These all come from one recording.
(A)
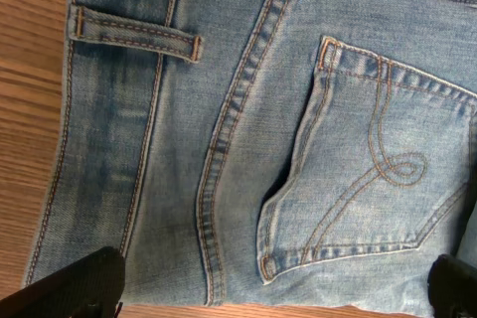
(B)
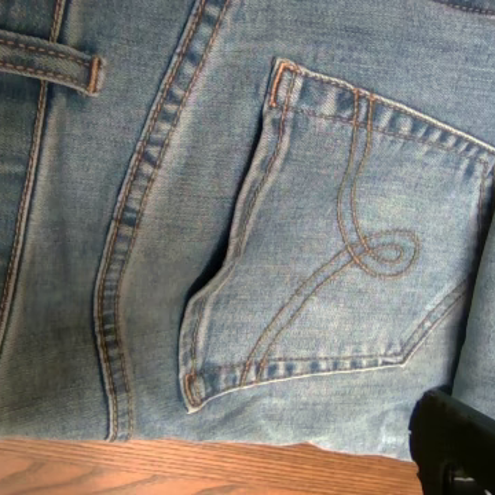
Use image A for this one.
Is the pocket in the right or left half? right
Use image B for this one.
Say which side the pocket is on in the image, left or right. right
